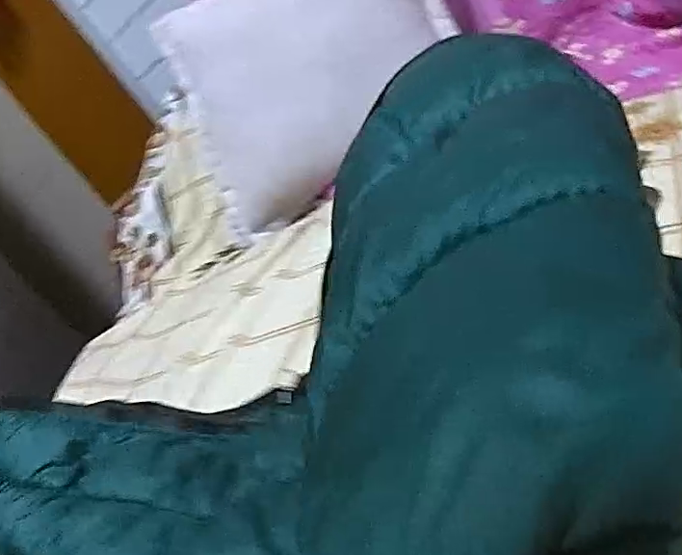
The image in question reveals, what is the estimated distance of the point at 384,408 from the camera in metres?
0.093

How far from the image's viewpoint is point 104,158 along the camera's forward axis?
1441 mm

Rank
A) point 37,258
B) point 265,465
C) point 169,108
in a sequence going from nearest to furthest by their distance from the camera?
point 265,465 < point 169,108 < point 37,258

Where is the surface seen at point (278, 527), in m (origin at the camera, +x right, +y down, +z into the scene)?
(-0.025, 0.089, 0.200)

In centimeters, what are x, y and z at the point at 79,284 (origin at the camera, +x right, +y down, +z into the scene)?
(-86.5, -2.3, 183.1)

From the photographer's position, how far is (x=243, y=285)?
0.688 metres

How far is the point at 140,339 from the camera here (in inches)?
32.28

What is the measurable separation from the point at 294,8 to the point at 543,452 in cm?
79.5

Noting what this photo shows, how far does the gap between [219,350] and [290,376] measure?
0.157 meters

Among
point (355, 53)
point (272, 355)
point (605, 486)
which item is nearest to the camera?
point (605, 486)

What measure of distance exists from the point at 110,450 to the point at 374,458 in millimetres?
246

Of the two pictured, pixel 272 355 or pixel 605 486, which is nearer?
pixel 605 486

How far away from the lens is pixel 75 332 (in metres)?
1.576

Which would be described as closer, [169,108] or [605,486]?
[605,486]

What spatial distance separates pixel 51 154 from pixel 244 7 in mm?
1003

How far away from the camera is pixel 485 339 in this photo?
0.273 feet

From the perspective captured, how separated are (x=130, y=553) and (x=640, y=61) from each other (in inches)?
30.78

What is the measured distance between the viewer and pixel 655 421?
0.067m

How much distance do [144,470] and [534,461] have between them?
0.787ft

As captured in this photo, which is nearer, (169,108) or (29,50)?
(169,108)

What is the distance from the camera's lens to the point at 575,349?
7.5 cm

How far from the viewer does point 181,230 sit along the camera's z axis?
1062mm

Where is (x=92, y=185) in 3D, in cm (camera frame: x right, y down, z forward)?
(-67.9, -28.5, 152.0)
